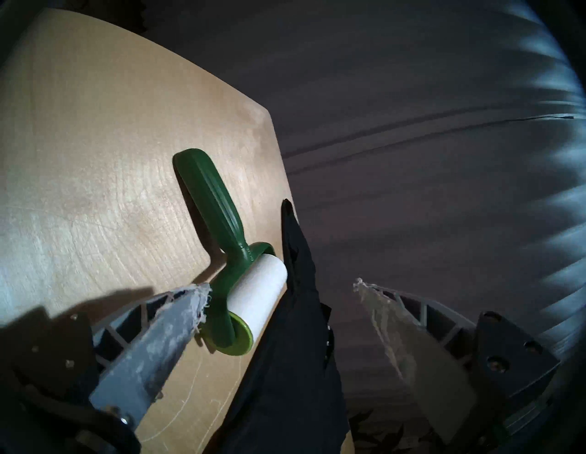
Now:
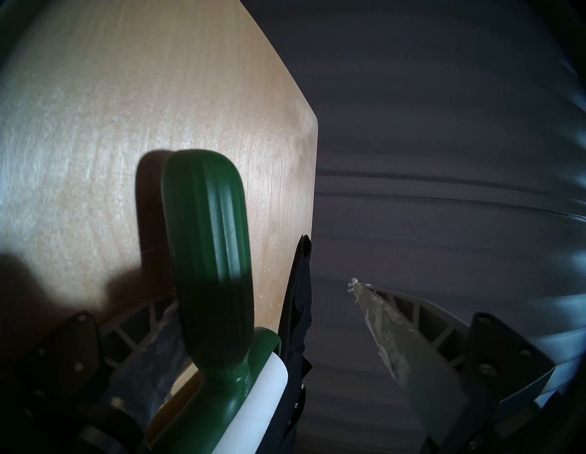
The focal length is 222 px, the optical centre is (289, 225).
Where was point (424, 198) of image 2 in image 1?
[391, 146]
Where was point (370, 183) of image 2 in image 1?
[340, 148]
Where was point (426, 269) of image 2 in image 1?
[414, 208]
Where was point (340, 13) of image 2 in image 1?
[266, 7]
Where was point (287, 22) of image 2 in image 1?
[222, 30]
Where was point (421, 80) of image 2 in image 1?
[356, 43]
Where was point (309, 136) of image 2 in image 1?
[264, 125]
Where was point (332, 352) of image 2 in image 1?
[356, 308]
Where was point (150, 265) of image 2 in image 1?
[189, 208]
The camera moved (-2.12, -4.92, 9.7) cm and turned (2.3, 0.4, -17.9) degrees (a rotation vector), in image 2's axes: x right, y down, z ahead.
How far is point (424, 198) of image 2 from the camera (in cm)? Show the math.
Same point in image 1: (391, 146)
Lens distortion: too large to triangulate
Depth by eye ~ 84.2 cm
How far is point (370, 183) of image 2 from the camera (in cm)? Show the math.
Same point in image 1: (340, 148)
Lens distortion: small
With the camera's turn undone = (340, 148) rotated by (-2.3, -0.4, 17.9) degrees = (357, 177)
Parallax in x = 357 - 370 = -13 px
Pixels from centre = 357 - 289 = 68 px
Depth = (focal length * move right - pixels from centre * move ahead) / parallax = (222 * (-2.12) - 68 * 9.7) / (-13) = (-470.64 - 659.6) / (-13) = -1130.24 / (-13) = 86.9 cm
